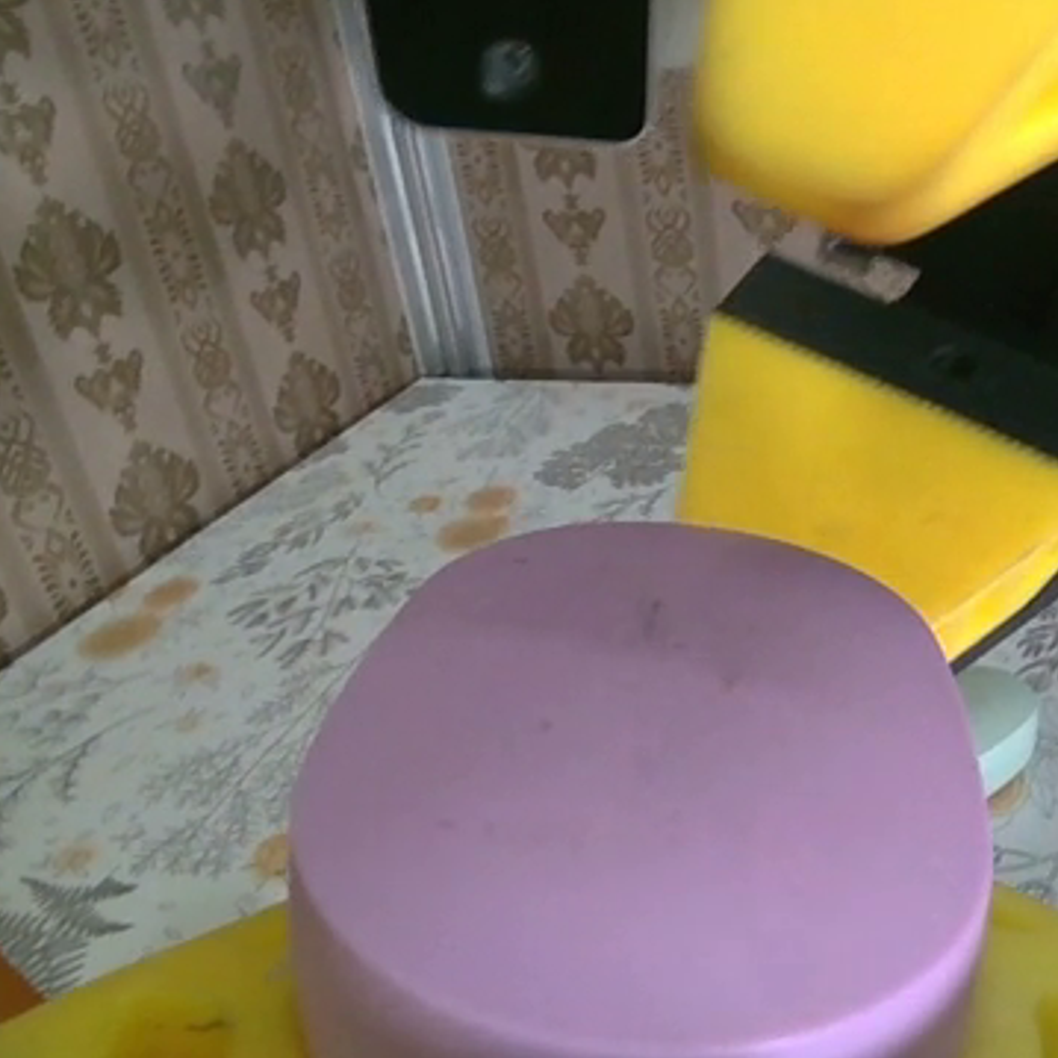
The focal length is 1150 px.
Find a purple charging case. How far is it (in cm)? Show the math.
Position in the image: (638, 817)
Endpoints: (293, 873), (988, 873)
Apparent span = 988 - 293 = 695 px
Actual span: about 3.4 cm
Distance = focal length * actual span / apparent span = 1150 * 3.4 / 695 = 5.6 cm
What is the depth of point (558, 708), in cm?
6.4
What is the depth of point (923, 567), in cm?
13.5
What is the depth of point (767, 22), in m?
0.064
